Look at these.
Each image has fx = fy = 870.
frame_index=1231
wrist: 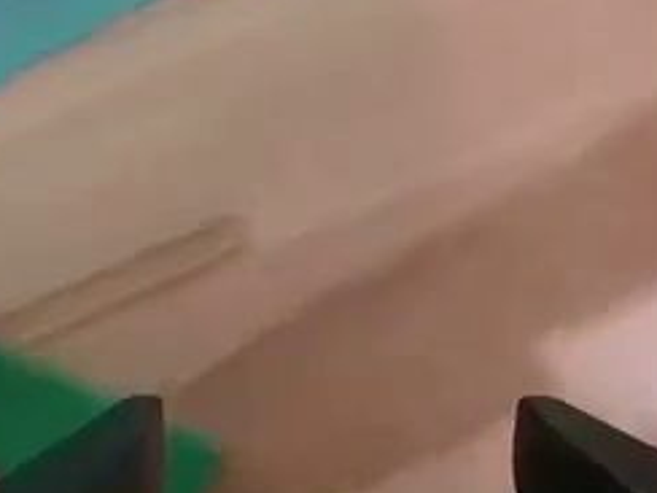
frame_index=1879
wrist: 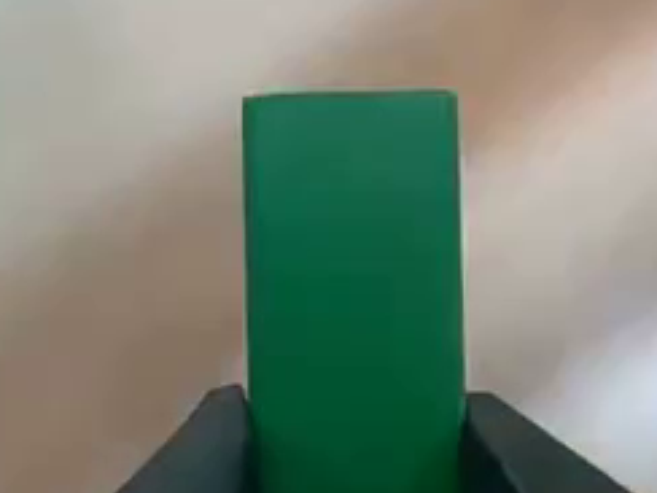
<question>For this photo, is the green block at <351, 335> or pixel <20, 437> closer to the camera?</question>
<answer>the green block at <351, 335></answer>
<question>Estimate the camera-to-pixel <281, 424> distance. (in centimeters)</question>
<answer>9.5 cm</answer>
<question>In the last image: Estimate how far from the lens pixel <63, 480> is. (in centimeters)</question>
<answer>15.9 cm</answer>
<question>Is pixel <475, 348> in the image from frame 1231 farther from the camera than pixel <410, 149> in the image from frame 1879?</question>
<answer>yes</answer>
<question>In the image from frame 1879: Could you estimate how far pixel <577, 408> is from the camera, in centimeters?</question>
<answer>16.3 cm</answer>
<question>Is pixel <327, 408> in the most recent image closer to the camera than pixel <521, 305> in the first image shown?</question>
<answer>yes</answer>
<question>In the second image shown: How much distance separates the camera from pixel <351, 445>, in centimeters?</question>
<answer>9.5 cm</answer>
